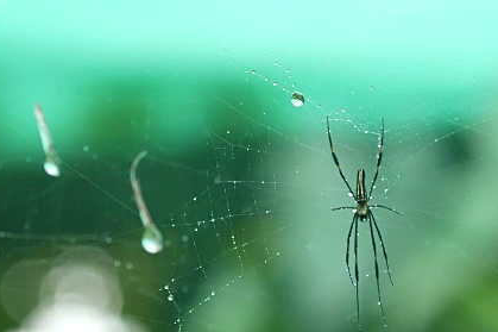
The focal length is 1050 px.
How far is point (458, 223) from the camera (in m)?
0.539
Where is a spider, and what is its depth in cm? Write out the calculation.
Pixel: (363, 217)
Opposite edges: (327, 117), (360, 321)
Apparent size = sqrt((360 - 327)^2 + (321 - 117)^2) = 207 px
Actual size: about 10.2 cm
Distance = focal length * actual size / apparent size = 1050 * 10.2 / 207 = 51.7 cm
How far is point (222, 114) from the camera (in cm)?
49.7
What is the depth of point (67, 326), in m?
0.551
